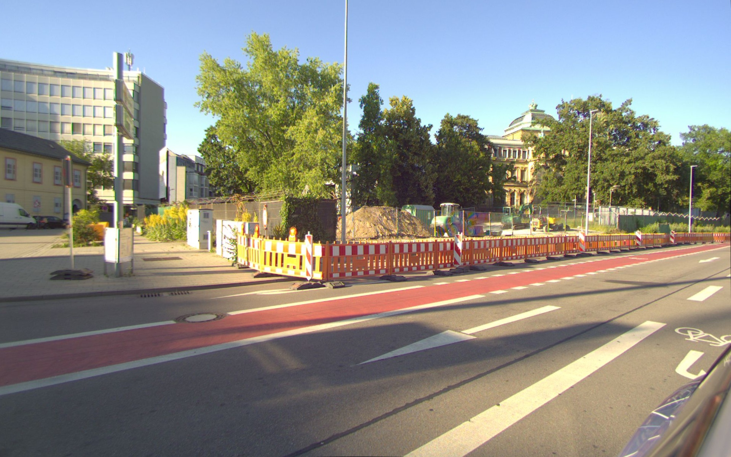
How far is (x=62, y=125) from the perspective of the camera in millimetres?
68668

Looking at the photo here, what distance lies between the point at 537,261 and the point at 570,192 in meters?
61.8

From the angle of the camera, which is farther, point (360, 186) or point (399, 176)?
point (399, 176)

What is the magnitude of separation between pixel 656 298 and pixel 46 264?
1630 centimetres

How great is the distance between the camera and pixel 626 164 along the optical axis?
59.9 meters

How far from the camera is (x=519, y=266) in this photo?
47.2 ft

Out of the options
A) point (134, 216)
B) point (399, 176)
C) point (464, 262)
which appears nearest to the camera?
point (464, 262)

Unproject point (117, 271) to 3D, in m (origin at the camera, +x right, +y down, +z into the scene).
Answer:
(-6.45, 1.21, 10.01)

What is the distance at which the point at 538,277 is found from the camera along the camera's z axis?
1106 centimetres

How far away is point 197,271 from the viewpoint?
36.3 feet

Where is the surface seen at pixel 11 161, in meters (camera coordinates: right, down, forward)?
(-41.67, -7.24, 45.13)

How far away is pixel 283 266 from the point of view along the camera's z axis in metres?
12.2

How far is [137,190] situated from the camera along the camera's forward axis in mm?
72122

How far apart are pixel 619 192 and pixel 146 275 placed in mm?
68613

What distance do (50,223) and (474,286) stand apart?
4823 centimetres

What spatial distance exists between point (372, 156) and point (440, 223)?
20411mm

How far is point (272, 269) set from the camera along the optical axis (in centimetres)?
1063

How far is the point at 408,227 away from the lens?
2586cm

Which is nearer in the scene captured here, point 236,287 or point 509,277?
point 236,287

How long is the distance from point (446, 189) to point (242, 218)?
42.5m

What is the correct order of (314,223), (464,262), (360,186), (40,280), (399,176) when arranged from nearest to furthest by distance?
(40,280), (464,262), (314,223), (360,186), (399,176)

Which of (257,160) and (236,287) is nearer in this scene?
(236,287)

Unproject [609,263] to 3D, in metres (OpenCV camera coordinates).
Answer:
(10.17, 1.54, 15.45)
